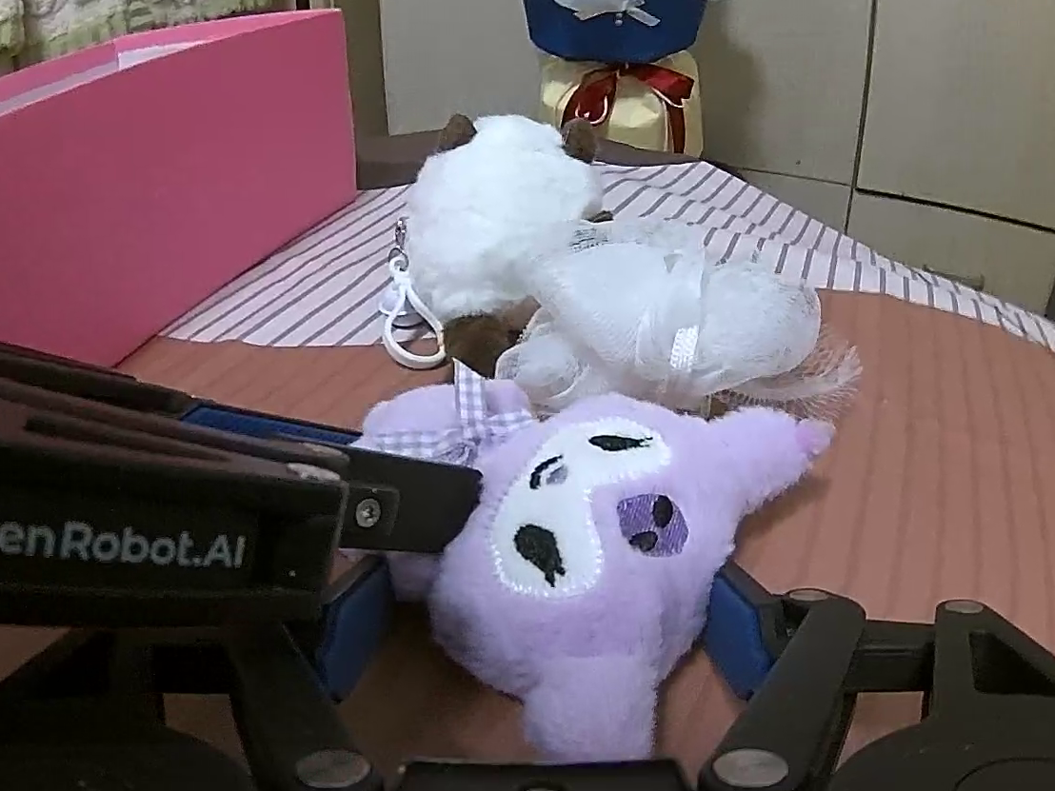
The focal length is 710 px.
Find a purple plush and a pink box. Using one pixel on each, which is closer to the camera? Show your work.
Purple plush: pixel (568, 593), depth ≈ 11.9 cm
Pink box: pixel (61, 210), depth ≈ 20.0 cm
Depths: 11.9 < 20.0
Closer: purple plush
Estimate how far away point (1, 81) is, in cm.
30.3
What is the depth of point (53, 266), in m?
0.203
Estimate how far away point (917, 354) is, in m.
0.253
